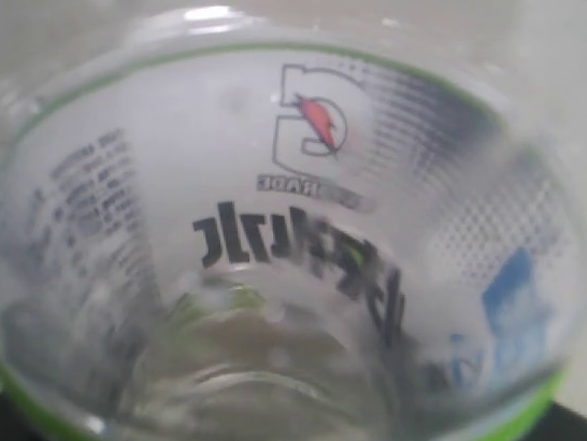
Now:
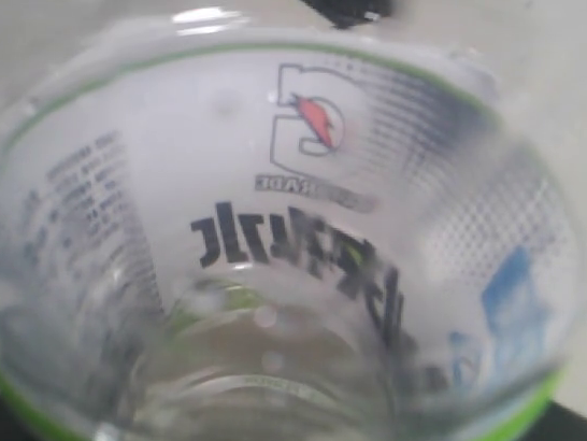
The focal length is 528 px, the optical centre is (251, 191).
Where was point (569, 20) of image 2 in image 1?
out of view
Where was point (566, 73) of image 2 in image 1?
out of view
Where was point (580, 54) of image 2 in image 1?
out of view
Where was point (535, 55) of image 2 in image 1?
out of view
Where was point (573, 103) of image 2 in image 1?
out of view
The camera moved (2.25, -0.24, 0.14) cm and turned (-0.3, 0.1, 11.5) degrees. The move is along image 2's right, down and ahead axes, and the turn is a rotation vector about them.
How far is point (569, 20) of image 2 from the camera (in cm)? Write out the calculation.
Match in image 1: out of view, so can't triangulate
Depth by eye ≈ 41.7 cm
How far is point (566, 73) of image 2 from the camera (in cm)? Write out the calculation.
Match in image 1: out of view, so can't triangulate
Depth by eye ≈ 36.9 cm
